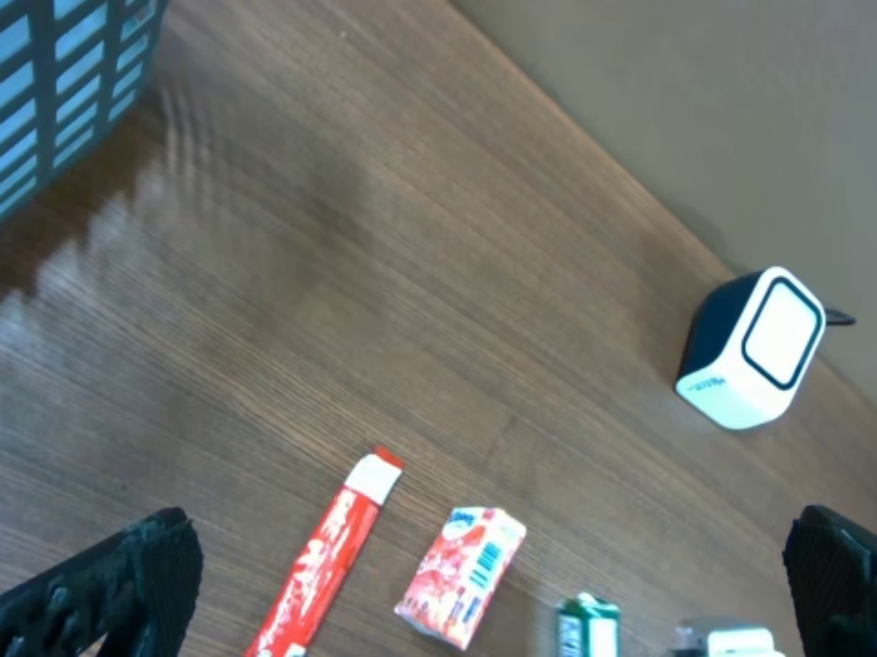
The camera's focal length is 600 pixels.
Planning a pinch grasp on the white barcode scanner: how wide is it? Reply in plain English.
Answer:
Just about 138 millimeters.
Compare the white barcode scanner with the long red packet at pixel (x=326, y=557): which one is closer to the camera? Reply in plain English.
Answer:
The long red packet is closest.
